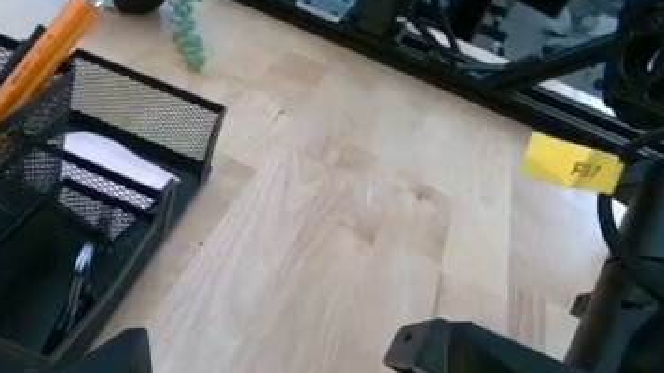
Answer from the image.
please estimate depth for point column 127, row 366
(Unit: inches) That's 3.3 inches.
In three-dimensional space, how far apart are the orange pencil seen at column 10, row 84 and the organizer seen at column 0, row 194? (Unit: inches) They're about 1.9 inches apart.
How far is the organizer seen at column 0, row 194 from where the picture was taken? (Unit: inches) 9.6 inches from the camera.
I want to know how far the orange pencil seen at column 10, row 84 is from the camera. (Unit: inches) 9.4 inches.
